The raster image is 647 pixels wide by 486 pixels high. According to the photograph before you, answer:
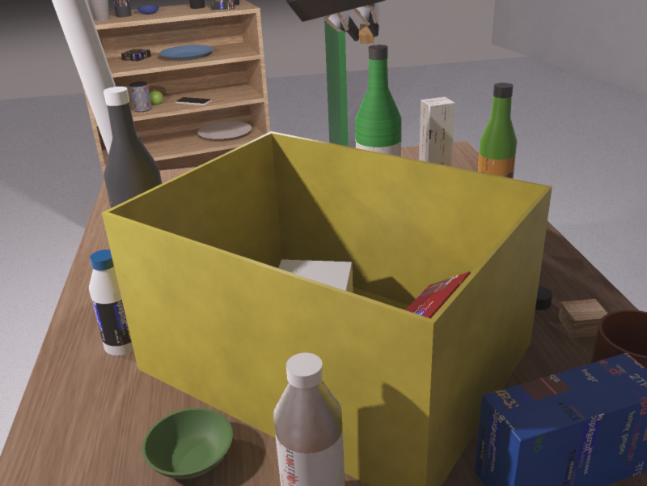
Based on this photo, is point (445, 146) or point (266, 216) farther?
point (445, 146)

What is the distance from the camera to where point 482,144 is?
3.539 ft

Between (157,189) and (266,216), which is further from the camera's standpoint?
(266,216)

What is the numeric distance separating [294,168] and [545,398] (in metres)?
0.479

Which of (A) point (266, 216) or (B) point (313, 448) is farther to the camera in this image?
(A) point (266, 216)

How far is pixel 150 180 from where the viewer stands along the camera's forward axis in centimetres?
88.9

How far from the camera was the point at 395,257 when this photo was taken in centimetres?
88.6

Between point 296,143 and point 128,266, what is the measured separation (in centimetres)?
30.0

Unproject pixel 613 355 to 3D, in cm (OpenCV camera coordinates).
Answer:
(29.7, 11.5, 66.1)

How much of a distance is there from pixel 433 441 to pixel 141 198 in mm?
420

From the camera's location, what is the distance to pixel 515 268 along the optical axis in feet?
2.212

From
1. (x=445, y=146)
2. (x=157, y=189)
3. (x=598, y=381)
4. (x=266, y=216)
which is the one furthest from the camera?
(x=445, y=146)

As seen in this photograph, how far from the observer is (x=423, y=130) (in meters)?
1.123

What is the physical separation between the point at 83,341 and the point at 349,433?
16.96 inches

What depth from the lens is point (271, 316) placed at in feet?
2.029

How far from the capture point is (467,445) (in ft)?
2.241

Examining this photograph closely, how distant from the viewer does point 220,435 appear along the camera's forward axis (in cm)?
69.4

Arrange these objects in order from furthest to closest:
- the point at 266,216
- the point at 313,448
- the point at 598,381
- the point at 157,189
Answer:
the point at 266,216 → the point at 157,189 → the point at 598,381 → the point at 313,448

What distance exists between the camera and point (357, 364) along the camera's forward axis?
57.8 cm

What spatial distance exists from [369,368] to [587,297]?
1.565ft

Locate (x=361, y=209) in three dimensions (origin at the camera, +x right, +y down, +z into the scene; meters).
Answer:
(0.053, -0.046, 0.884)

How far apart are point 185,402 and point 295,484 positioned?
0.776ft

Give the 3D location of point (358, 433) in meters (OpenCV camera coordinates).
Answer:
(0.034, 0.182, 0.619)
